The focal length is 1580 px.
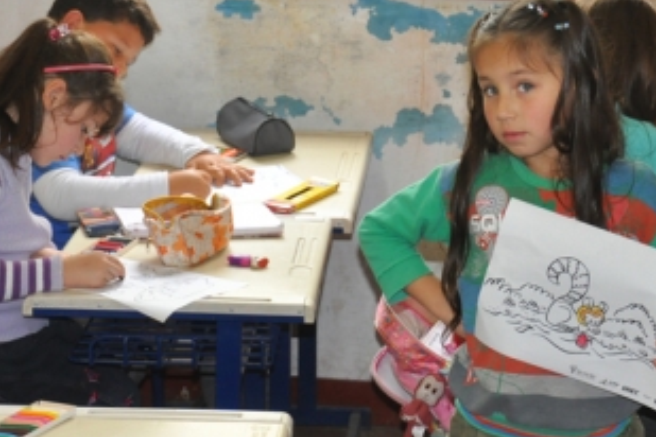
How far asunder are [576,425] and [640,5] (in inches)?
30.3

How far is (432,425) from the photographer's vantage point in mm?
2828

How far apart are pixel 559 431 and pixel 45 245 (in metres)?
1.19

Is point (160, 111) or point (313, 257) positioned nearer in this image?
point (313, 257)

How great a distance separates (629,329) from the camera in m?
2.15

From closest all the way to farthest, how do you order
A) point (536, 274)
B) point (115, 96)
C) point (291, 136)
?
point (536, 274) < point (115, 96) < point (291, 136)

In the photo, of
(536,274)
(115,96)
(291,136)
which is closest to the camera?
(536,274)

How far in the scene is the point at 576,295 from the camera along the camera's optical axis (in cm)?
215

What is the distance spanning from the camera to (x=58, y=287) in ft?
8.92

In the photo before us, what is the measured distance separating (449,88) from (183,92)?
70cm

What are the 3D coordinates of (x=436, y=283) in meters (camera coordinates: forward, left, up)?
(2.39, -0.16, -0.10)

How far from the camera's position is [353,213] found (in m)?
3.33

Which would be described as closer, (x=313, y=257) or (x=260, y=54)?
(x=313, y=257)

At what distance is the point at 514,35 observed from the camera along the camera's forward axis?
2.18 m

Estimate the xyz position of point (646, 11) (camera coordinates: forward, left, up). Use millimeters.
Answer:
(2625, -522, 340)

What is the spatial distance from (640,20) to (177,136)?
1.41 meters

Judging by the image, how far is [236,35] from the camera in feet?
13.7

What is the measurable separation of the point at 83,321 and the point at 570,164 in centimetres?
140

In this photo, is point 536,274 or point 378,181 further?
point 378,181

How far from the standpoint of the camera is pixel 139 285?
2.76 meters

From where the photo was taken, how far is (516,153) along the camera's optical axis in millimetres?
2229

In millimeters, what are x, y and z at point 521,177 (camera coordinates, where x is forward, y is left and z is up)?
(2261, -274, 59)

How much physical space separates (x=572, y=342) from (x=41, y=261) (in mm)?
1011
